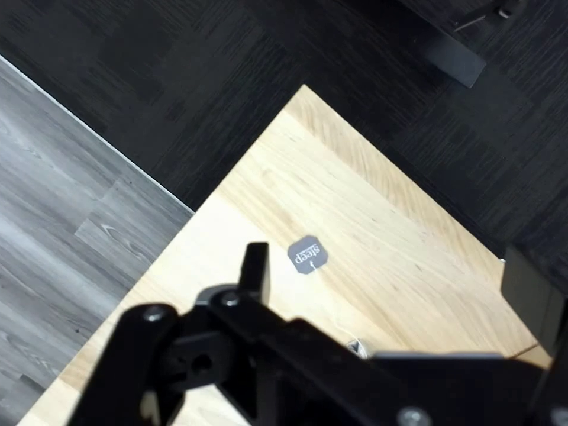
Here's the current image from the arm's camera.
Q1. Work out whether point (x=271, y=386) or the tag at (x=308, y=254) is the more distant one. Reply in plain English.
A1. The tag at (x=308, y=254) is further.

Q2. Kindly provide the distance between the tag at (x=308, y=254) and point (x=276, y=283). (in cm) Reply in plain English.
A2. Looks like 3.6 cm.

Q3. distance camera point (x=502, y=24)
(in cm) Reply in plain English.
A3. 113.0 cm, roughly.

Q4. Give the depth of point (x=10, y=99) relative to the camera. (in cm) Reply in plain English.
A4. I'd estimate 120.1 cm.

Q5. Point (x=420, y=332) is how far from the camera? (in cm) Reply in plain English.
A5. Depth: 36.4 cm.

Q6. How far into the scene is point (x=276, y=283), counting from the camera? (in cm) Reply in plain English.
A6. About 35.9 cm.

